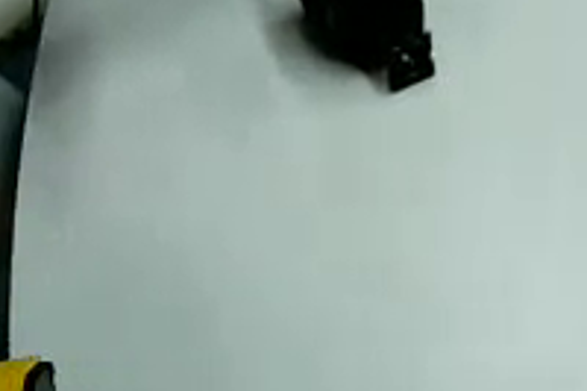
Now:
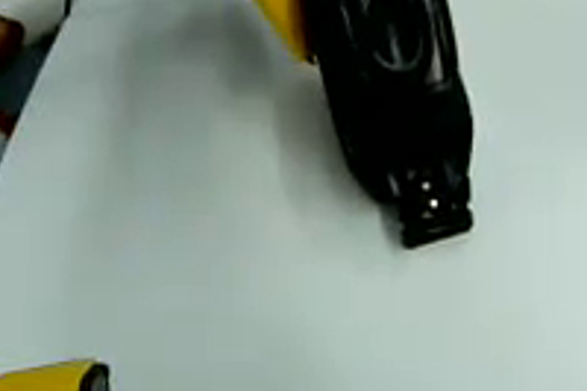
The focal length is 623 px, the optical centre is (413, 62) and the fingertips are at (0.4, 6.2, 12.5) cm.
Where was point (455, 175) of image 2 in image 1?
[417, 39]
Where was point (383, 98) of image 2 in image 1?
out of view
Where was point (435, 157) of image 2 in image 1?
[402, 30]
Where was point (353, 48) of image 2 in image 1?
out of view
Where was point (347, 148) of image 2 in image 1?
[331, 43]
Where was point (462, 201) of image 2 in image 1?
[425, 54]
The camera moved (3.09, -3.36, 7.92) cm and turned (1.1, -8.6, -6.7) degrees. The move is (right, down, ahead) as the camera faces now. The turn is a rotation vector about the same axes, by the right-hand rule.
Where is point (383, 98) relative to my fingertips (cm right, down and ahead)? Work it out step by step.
Same point in image 1: out of view, so can't triangulate
Estimated depth ≈ 20.2 cm
Right of the camera = (x − centre x) × depth / focal length = (383 − 413) × 20.2 / 623 = -1.0 cm
Down from the camera = (y − centre y) × depth / focal length = (98 − 62) × 20.2 / 623 = 1.2 cm
From the fingertips = (right, down, depth) − fingertips = (-1.0, 1.2, 20.2) − (0.4, 6.2, 12.5) = (-1.4, -5.0, 7.7) cm
If I closed now, would that point be between the fingertips? no
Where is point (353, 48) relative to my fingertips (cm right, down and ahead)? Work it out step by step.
Same point in image 1: out of view, so can't triangulate
Estimated depth ≈ 20.1 cm
Right of the camera = (x − centre x) × depth / focal length = (353 − 413) × 20.1 / 623 = -1.9 cm
Down from the camera = (y − centre y) × depth / focal length = (48 − 62) × 20.1 / 623 = -0.5 cm
From the fingertips = (right, down, depth) − fingertips = (-1.9, -0.5, 20.1) − (0.4, 6.2, 12.5) = (-2.3, -6.7, 7.6) cm
If I closed now, would that point be between the fingertips? no
